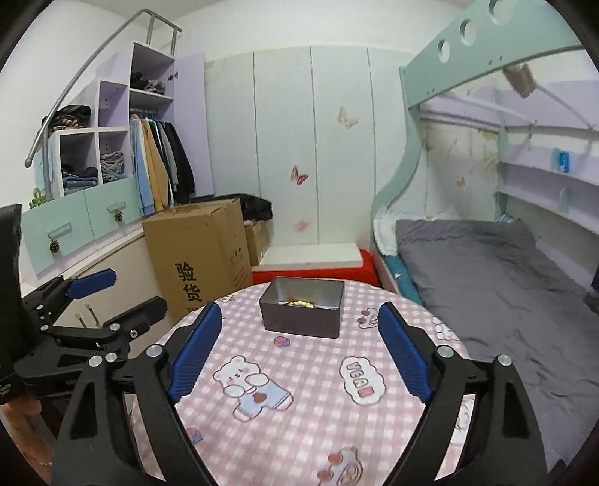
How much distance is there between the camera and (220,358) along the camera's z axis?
34.4 cm

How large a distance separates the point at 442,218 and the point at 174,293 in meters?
1.79

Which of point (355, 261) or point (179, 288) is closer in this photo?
point (179, 288)

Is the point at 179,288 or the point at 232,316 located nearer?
the point at 232,316

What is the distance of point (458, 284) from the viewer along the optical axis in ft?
2.59

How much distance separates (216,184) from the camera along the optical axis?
5.105 ft

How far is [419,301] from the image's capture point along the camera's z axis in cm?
84.2

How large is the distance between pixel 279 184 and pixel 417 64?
3.941ft

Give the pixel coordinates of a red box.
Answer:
(310, 272)

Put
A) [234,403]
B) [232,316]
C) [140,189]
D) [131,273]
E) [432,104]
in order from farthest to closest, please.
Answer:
1. [432,104]
2. [140,189]
3. [131,273]
4. [232,316]
5. [234,403]

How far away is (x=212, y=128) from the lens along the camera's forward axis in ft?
4.64

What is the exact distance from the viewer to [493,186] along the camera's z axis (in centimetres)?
131.7

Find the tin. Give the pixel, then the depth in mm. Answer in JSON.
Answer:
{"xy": [302, 308], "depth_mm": 371}

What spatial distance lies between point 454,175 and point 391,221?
635 millimetres

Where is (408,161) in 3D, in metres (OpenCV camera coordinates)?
(0.733, -0.552, 1.353)

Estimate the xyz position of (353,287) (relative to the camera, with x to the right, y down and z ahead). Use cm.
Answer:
(12.8, 10.0, 52.4)

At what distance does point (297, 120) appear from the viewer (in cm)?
136.3

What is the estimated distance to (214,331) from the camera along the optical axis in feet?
0.34

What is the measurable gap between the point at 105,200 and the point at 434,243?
5.638ft
